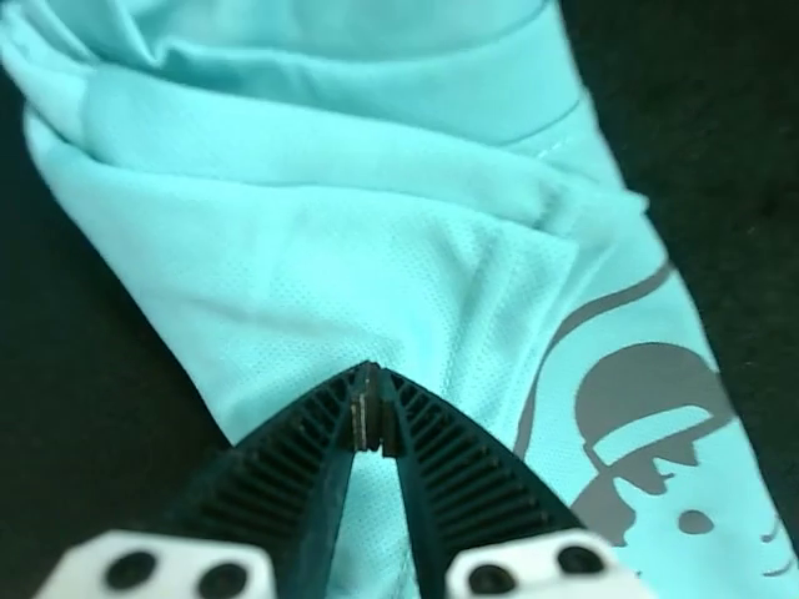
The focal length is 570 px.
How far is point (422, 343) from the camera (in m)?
0.14
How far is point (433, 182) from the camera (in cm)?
13.6
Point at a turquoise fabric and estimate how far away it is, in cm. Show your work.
Pixel: (313, 250)
Endpoints: (199, 391), (639, 194)
Size in the image = √((639 − 199)² + (391 − 194)²) = 482 px
Actual size ≈ 12.1 cm
Distance = focal length × actual size / size in the image = 570 × 12.1 / 482 = 14.3 cm
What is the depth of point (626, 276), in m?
0.15
